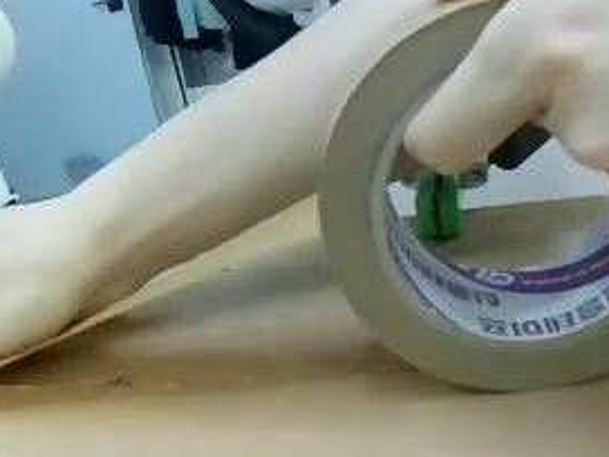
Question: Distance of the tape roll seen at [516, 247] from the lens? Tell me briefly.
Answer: In this image, the depth of the tape roll seen at [516, 247] is roughly 299 millimetres.

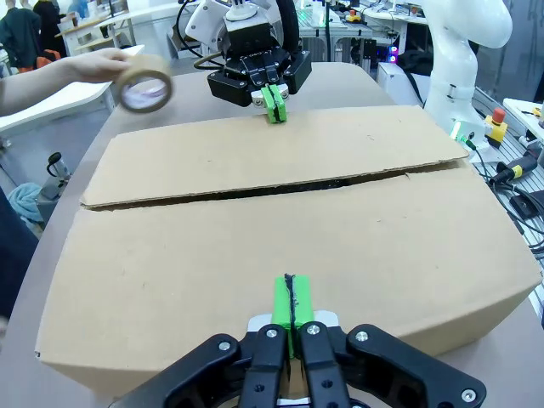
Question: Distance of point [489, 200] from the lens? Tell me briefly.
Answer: In this image, the depth of point [489, 200] is roughly 204 millimetres.

